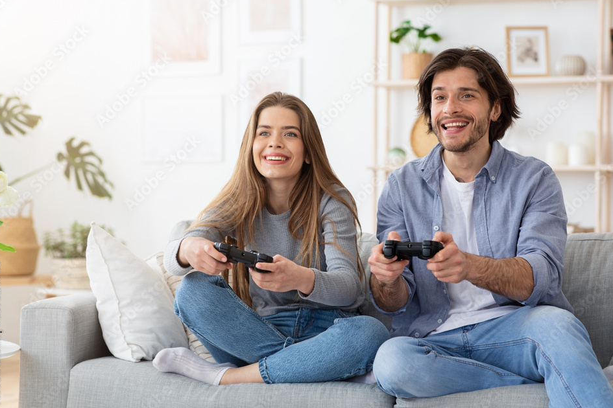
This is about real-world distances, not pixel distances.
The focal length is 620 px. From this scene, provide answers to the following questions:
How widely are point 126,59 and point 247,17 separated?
2.52 ft

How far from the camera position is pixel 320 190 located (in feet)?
5.79

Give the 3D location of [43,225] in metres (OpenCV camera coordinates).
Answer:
(-1.57, 0.13, 3.67)

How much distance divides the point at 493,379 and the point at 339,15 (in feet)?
8.14

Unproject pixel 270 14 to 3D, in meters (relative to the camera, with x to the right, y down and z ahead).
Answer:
(-0.20, -1.07, 3.45)

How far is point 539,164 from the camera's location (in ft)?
5.33

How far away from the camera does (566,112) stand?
3.21 metres

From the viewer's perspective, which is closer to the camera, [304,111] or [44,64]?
[304,111]

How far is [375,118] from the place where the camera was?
10.8 feet

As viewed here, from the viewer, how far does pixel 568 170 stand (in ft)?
10.0

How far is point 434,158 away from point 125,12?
8.51ft

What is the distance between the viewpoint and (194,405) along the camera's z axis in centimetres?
148

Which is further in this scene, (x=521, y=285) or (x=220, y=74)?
(x=220, y=74)

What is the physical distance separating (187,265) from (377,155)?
1.97 m

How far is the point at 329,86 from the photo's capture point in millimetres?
3415

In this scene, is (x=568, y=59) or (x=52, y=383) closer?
(x=52, y=383)

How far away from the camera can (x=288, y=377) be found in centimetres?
148

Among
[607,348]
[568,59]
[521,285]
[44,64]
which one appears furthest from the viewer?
[44,64]

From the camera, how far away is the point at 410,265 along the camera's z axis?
1.66 meters

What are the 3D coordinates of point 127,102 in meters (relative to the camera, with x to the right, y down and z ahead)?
(-1.06, -0.60, 3.63)

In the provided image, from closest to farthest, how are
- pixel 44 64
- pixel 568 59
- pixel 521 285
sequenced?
pixel 521 285 < pixel 568 59 < pixel 44 64

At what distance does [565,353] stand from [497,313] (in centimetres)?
26

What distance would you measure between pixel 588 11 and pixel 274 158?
2271 mm
